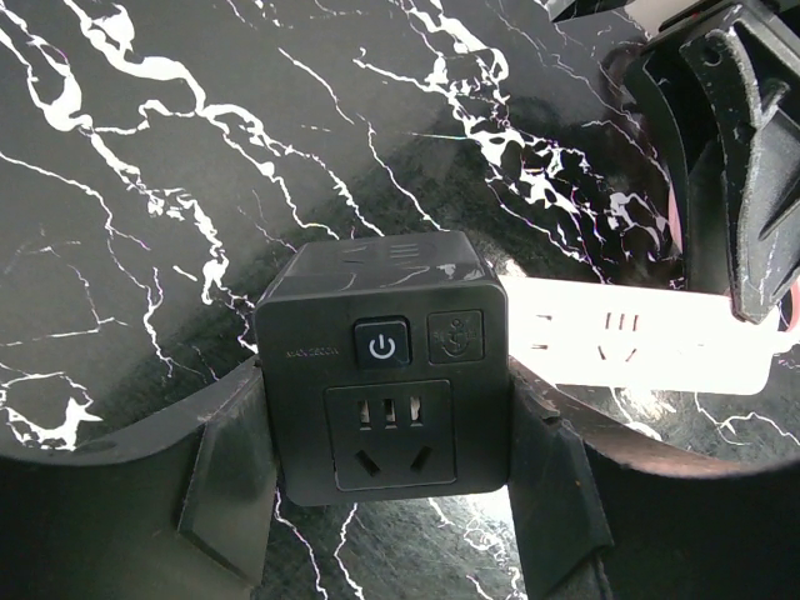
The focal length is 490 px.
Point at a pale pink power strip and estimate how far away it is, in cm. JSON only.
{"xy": [579, 334], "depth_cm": 21.0}
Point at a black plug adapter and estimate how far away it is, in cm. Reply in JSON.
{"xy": [381, 331], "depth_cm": 11.3}
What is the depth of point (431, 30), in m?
0.276
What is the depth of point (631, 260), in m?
0.279
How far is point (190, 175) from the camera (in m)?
0.227
